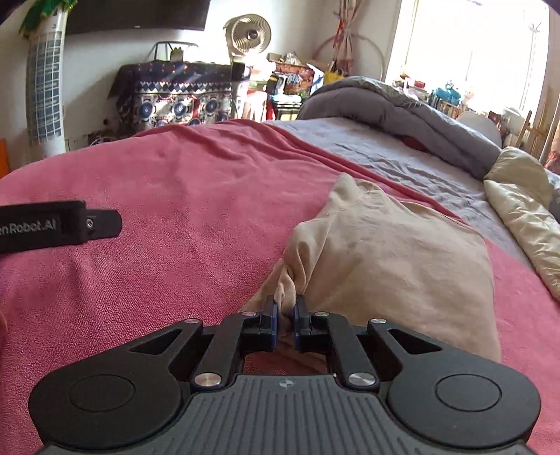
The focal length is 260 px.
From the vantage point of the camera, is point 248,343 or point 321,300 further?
point 321,300

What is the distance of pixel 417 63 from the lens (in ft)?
7.168

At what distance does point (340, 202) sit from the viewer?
0.807 feet

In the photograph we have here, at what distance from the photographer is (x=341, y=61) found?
77.79 inches

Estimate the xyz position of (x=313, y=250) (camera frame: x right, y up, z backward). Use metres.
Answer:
(0.017, -0.006, -0.163)

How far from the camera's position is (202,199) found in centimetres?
25.0

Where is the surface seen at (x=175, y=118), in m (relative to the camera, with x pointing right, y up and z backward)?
(-0.578, 0.644, -1.187)

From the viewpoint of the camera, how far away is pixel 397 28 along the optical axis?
161.8 cm

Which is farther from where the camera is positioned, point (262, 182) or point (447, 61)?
point (447, 61)

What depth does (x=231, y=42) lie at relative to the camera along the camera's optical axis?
1.048 metres

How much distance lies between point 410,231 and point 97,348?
25.1 centimetres

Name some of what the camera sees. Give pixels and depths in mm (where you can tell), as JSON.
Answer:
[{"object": "pink bedspread", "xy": [175, 210], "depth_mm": 224}, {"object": "grey duvet", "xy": [402, 115], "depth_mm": 796}, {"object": "cream quilt", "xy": [525, 210]}, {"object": "beige garment", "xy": [392, 259], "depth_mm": 184}]

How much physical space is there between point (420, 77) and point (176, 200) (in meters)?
3.152

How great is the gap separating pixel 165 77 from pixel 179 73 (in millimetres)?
80

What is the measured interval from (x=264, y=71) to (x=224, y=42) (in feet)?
1.623

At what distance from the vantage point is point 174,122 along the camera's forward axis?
119.3 cm

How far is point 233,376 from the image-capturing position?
0.061 metres

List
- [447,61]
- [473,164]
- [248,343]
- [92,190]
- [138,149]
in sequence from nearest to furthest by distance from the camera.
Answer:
1. [248,343]
2. [92,190]
3. [138,149]
4. [473,164]
5. [447,61]
